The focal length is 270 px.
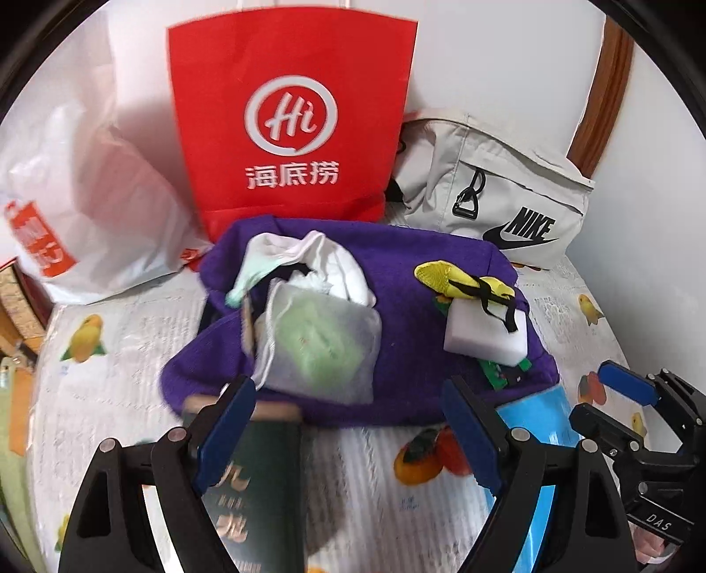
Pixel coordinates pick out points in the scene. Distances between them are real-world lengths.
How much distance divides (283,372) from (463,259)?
257 millimetres

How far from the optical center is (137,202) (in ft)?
0.632

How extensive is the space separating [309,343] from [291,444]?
0.251 ft

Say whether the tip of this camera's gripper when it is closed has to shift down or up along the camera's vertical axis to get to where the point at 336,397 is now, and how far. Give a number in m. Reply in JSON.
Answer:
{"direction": "down", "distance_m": 0.033}

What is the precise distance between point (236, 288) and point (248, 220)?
0.348 feet

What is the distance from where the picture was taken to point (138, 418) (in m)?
0.177

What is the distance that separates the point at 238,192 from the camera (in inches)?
10.23

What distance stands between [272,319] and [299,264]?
67 millimetres

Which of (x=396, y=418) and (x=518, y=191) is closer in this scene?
(x=396, y=418)

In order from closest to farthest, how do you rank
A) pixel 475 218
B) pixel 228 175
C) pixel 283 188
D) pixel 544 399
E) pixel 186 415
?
pixel 186 415 < pixel 544 399 < pixel 228 175 < pixel 283 188 < pixel 475 218

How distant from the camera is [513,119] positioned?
336 millimetres

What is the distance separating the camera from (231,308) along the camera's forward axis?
223mm

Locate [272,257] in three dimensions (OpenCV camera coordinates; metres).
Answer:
(-0.066, -0.043, 0.227)

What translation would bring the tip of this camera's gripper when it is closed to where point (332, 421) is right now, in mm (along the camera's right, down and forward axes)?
(-12, 50, 57)

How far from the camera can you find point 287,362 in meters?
0.190

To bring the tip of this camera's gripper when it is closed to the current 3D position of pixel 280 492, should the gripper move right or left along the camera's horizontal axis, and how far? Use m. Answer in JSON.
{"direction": "left", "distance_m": 0.037}

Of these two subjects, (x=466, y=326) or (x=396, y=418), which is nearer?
(x=396, y=418)

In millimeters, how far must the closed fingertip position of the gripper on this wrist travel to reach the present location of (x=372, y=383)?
103

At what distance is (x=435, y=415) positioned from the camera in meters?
0.195

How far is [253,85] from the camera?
0.168 metres

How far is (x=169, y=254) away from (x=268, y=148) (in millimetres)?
160

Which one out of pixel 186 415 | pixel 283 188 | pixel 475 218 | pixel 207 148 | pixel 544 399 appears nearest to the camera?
pixel 186 415

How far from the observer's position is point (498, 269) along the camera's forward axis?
300 millimetres

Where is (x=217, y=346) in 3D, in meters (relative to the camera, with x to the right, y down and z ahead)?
(-0.110, 0.034, 0.206)

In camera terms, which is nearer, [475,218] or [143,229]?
[143,229]

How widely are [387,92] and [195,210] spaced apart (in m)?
0.262

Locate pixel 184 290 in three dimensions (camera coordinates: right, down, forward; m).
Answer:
(-0.184, -0.018, 0.264)
